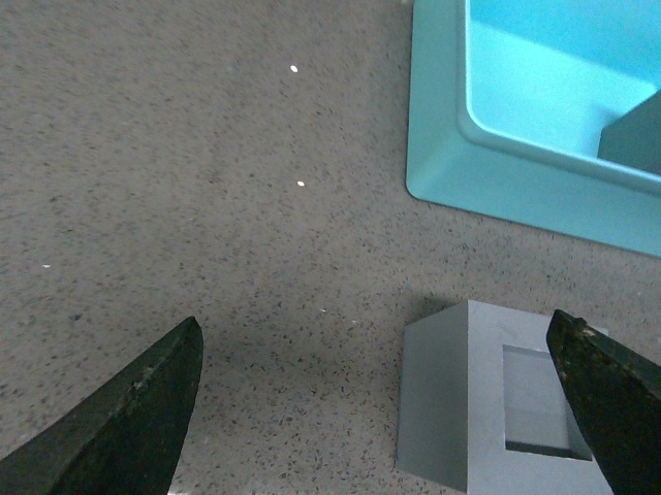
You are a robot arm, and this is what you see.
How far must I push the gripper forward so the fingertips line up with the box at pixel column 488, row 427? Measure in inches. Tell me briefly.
2 inches ahead.

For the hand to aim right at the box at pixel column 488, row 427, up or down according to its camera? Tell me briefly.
Should be down.

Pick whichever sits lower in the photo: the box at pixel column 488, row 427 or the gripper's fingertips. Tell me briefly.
The box at pixel column 488, row 427 is lower in the photo.

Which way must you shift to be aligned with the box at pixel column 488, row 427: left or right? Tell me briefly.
For the box at pixel column 488, row 427, it's right.

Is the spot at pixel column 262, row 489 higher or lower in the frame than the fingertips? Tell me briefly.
In the frame, the spot at pixel column 262, row 489 appears lower than the fingertips.

